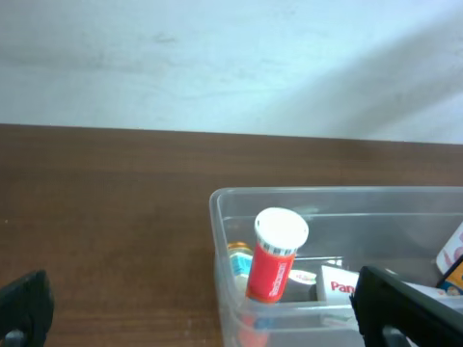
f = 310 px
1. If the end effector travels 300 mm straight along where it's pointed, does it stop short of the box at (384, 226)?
No.
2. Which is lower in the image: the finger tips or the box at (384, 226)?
The finger tips.
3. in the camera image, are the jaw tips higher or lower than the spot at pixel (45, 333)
Higher.
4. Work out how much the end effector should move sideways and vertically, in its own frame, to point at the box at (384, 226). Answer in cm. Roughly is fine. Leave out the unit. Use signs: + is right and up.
[20, -13]
